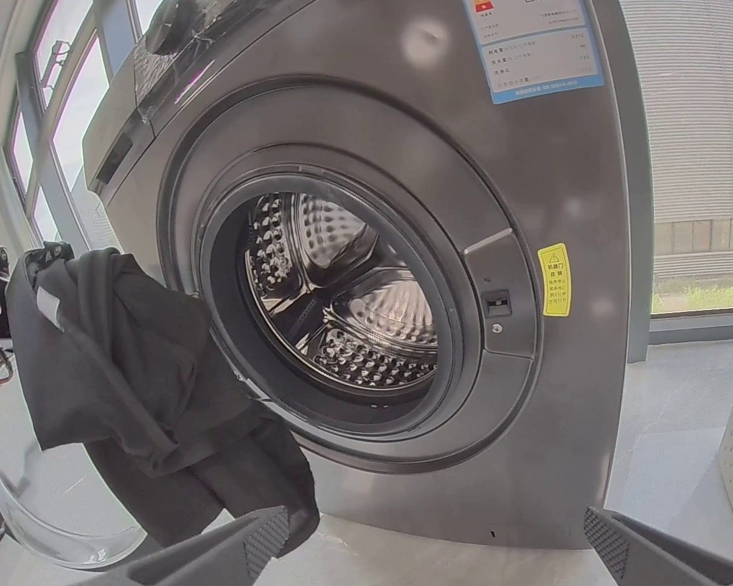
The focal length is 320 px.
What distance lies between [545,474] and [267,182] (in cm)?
41.1

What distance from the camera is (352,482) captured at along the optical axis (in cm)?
45.8

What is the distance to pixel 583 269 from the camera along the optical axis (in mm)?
185

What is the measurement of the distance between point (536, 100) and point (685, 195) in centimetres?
78.5

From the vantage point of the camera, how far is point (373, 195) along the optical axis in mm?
241

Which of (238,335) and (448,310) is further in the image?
(238,335)

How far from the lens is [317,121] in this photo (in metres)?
0.233

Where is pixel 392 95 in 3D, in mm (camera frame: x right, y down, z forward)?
(13, -132, 198)

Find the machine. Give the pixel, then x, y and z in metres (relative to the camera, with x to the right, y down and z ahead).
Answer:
[427,130], at (0.037, -0.109, 0.200)

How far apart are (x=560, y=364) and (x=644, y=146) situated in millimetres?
585

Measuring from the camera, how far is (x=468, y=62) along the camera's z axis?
16.8cm

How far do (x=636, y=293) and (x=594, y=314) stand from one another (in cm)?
61.1

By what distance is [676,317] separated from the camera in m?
0.633

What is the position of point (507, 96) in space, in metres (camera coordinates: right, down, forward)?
(0.078, -0.122, 0.166)

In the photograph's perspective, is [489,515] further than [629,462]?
No

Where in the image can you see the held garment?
(136, 397)

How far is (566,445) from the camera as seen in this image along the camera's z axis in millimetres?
248

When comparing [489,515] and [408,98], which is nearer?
[408,98]

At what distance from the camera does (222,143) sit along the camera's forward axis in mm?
280
